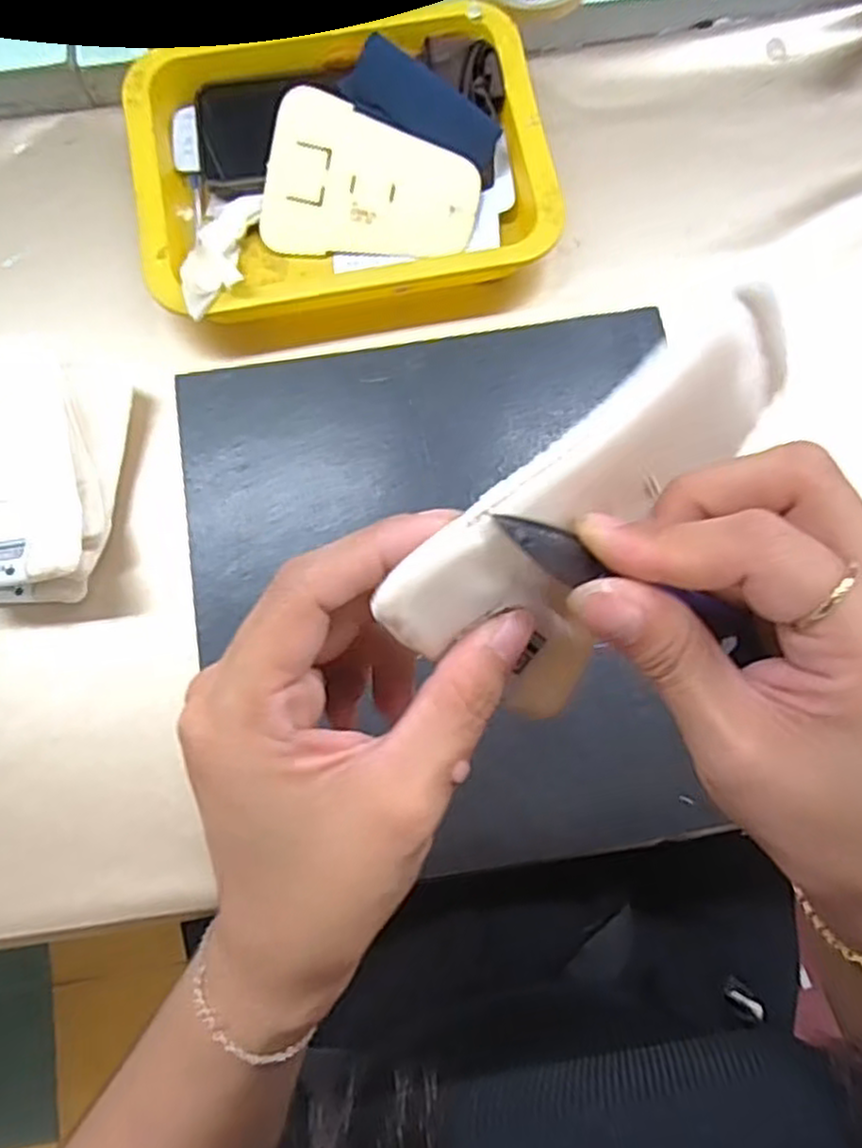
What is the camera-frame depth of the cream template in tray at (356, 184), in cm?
47.9
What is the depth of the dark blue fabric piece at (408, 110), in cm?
47.7
